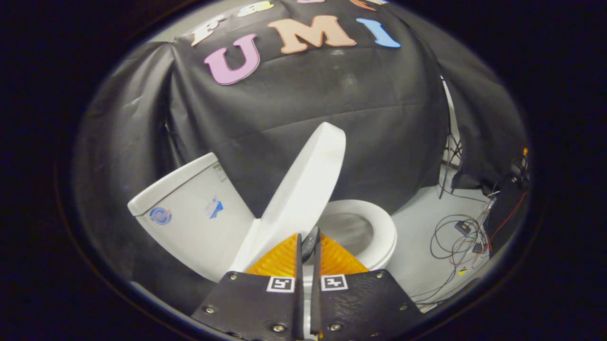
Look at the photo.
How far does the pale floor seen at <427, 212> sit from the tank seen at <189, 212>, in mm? 1149 mm
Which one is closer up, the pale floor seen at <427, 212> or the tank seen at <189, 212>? the tank
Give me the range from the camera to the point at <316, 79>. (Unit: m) 0.548 m
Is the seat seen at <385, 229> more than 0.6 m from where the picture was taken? no
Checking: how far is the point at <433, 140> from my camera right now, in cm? 62.5 cm
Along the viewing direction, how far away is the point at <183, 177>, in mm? 295 mm
